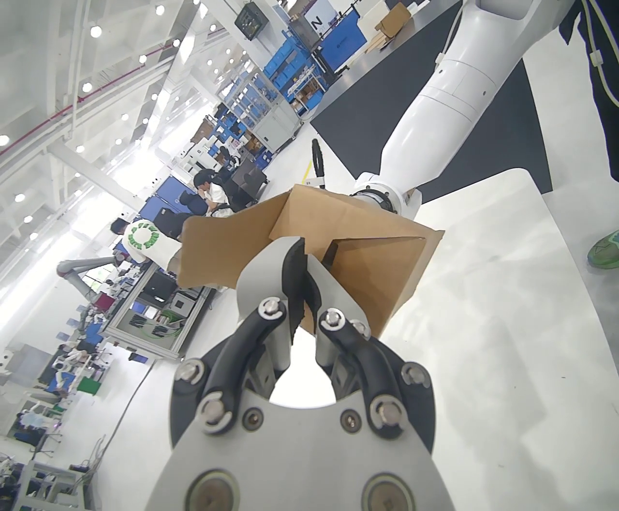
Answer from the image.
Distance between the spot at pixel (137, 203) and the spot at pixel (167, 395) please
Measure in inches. 218.3
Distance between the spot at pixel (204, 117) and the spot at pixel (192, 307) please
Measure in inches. 248.3
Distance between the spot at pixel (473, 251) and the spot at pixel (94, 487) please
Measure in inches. 178.3
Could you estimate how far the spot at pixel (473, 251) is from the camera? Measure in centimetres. 41.4
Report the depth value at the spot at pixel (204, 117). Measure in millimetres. 6713
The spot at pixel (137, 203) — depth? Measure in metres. 6.074
